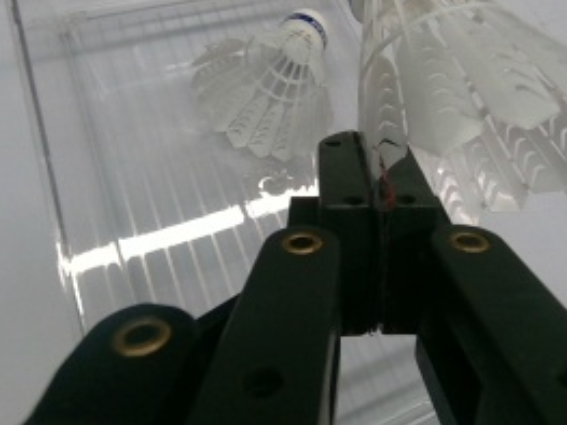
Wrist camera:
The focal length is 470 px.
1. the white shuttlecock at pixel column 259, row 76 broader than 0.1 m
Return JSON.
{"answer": false}
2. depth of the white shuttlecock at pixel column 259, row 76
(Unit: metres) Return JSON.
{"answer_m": 0.235}
